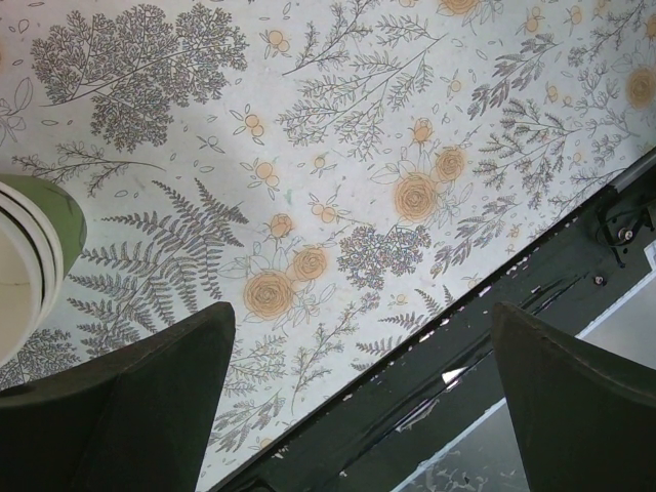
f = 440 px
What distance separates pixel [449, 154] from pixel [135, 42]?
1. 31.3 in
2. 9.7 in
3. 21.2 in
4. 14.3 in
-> 2
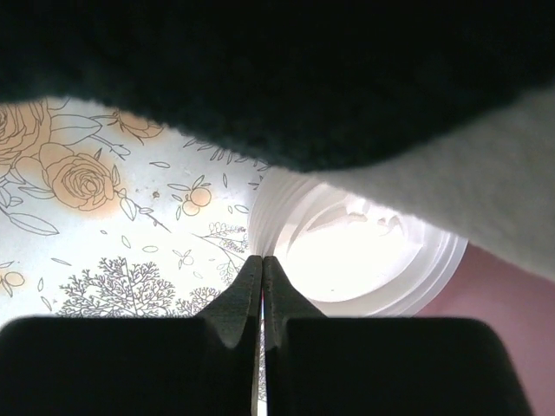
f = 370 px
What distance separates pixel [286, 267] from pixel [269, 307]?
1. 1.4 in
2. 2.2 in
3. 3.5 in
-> 3
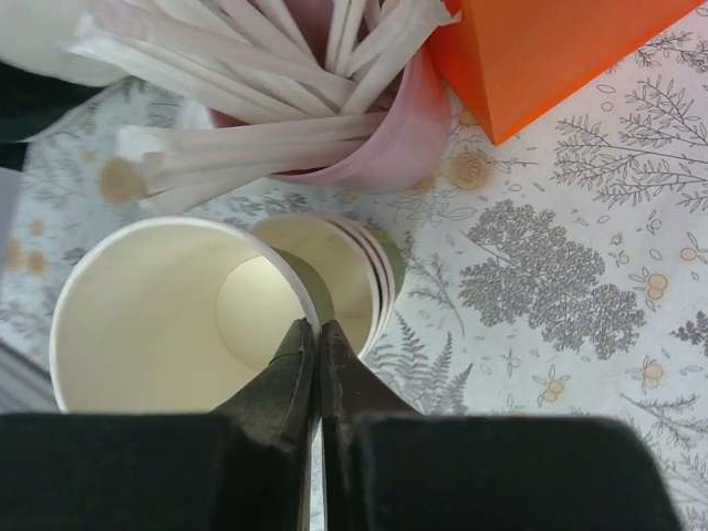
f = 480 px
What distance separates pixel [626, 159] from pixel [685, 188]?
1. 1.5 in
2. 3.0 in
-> 1
